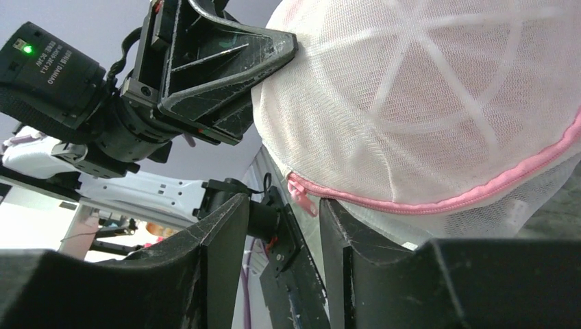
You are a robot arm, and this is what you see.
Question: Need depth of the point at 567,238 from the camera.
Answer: Looks like 20.6cm.

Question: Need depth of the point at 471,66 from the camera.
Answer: Looks like 11.7cm.

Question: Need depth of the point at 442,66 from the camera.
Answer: Looks like 11.8cm.

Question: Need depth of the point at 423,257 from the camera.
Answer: Looks like 3.3cm.

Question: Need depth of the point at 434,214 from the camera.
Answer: Looks like 12.4cm.

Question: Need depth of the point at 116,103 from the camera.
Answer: Looks like 22.4cm.

